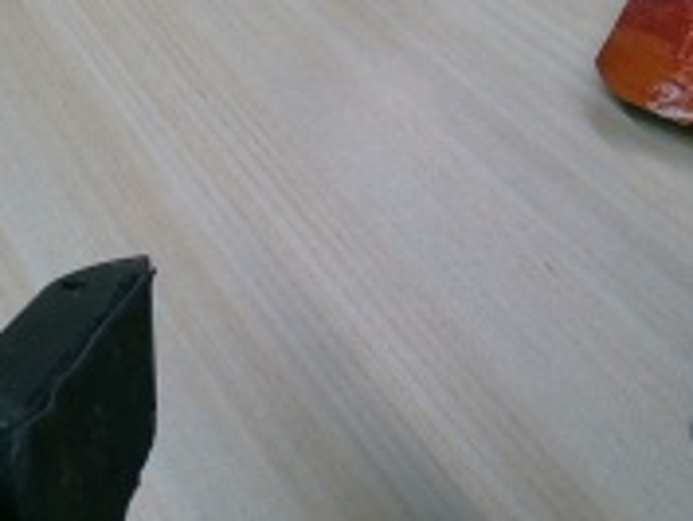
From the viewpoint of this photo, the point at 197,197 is 171 millimetres away.
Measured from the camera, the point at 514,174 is 164 millimetres away.
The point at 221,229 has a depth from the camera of 167 millimetres.
